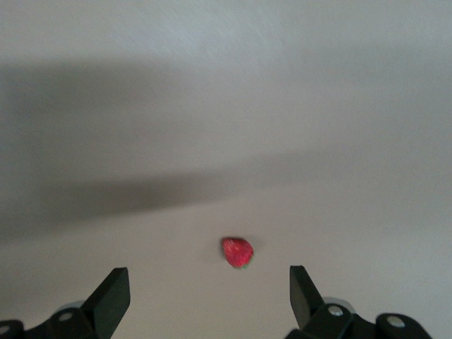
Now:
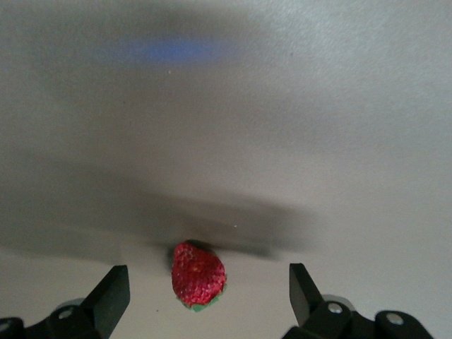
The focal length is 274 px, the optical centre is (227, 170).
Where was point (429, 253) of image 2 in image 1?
[349, 198]
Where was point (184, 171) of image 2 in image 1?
[216, 204]
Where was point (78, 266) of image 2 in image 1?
[177, 271]
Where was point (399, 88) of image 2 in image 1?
[296, 135]
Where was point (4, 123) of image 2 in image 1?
[132, 212]
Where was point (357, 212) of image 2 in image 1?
[304, 192]
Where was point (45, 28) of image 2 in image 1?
[144, 168]
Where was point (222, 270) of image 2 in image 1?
[250, 245]
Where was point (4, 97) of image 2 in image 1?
[131, 201]
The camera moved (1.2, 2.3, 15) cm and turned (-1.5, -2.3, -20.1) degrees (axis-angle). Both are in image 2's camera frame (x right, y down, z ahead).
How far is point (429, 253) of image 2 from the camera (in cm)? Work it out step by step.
In image 1: (349, 198)
Lens distortion: small
Without the rotation = (349, 198) rotated by (1.5, 2.3, 20.1) degrees = (345, 234)
Parallax in x = 345 - 429 = -84 px
Pixels from centre = 345 - 227 = 118 px
Depth = (focal length × move right - pixels from centre × move ahead) / parallax = (274 × 1.2 - 118 × 15) / (-84) = (328.8 - 1770) / (-84) = -1441.2 / (-84) = 17.2 cm
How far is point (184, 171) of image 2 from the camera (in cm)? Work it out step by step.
In image 1: (216, 204)
Lens distortion: small
Without the rotation = (216, 204) rotated by (1.5, 2.3, 20.1) degrees = (217, 193)
Parallax in x = 217 - 184 = 33 px
Pixels from centre = 217 - 227 = -10 px
Depth = (focal length × move right - pixels from centre × move ahead) / parallax = (274 × 1.2 - (-10) × 15) / 33 = (328.8 - (-150)) / 33 = 478.8 / 33 = 14.5 cm
